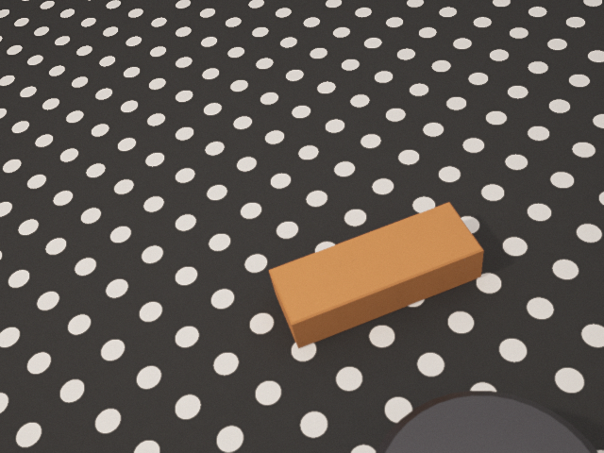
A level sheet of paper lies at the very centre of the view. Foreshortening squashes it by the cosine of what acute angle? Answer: 40 degrees
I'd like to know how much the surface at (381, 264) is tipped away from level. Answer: 0 degrees
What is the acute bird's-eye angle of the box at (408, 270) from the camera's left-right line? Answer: 20 degrees
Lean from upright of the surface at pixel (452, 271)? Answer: 0 degrees
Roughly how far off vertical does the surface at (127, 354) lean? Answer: 90 degrees
